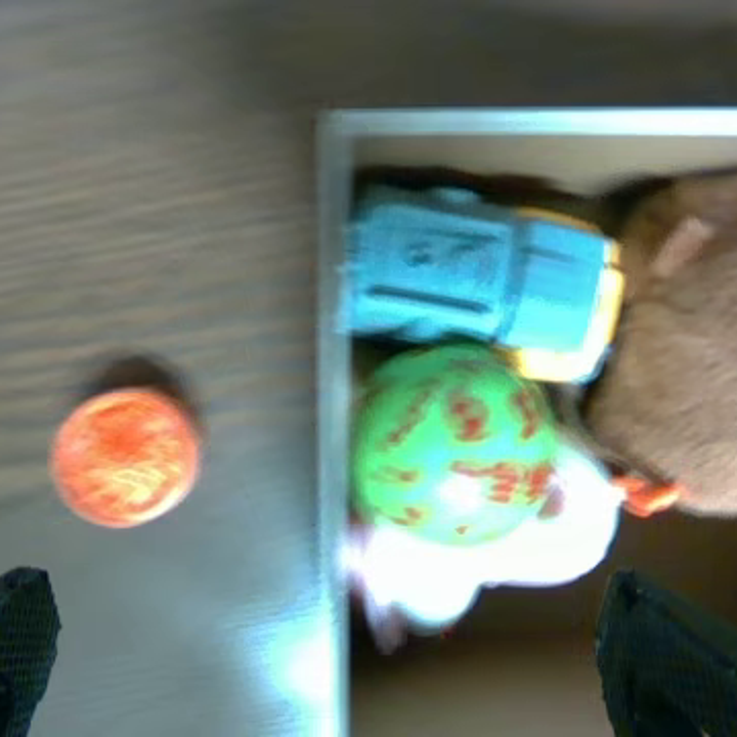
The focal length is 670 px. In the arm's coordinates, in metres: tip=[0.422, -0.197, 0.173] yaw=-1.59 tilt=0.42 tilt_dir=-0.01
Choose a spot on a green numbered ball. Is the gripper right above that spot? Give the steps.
Green numbered ball: at (457, 441)
Spot straight below the gripper: (313, 432)
Offset right in the picture ≈ 0.041 m
Offset up in the picture ≈ 0.011 m
Picture right, in the arm's axes = (cos(yaw), sin(yaw)) = (cos(-1.59), sin(-1.59)) = (-0.019, -1.000)
Picture up, in the arm's axes = (-sin(yaw), cos(yaw)) = (1.000, -0.019)
Move = offset right × picture right + offset up × picture up = 0.041 × (-0.019, -1.000) + 0.011 × (1.000, -0.019) = (0.010, -0.041) m
New position = tip + move = (0.422, -0.197) + (0.010, -0.041) = (0.432, -0.238) m
Length of the move = √(0.010² + (-0.041)²) = 0.042 m
Lined up (within 0.02 m)? 0.042 ≥ 0.02, so no
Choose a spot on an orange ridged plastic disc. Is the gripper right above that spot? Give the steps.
Orange ridged plastic disc: at (125, 453)
Spot straight below the gripper: (313, 432)
Offset right in the picture ≈ -0.072 m
Offset up in the picture ≈ -0.005 m
Picture right, in the arm's axes = (cos(yaw), sin(yaw)) = (cos(-1.59), sin(-1.59)) = (-0.019, -1.000)
Picture up, in the arm's axes = (-sin(yaw), cos(yaw)) = (1.000, -0.019)
Move = offset right × picture right + offset up × picture up = -0.072 × (-0.019, -1.000) + (-0.005) × (1.000, -0.019) = (-0.004, 0.072) m
New position = tip + move = (0.422, -0.197) + (-0.004, 0.072) = (0.418, -0.125) m
Length of the move = √((-0.004)² + 0.072²) = 0.072 m
Lined up (within 0.02 m)? 0.072 ≥ 0.02, so no
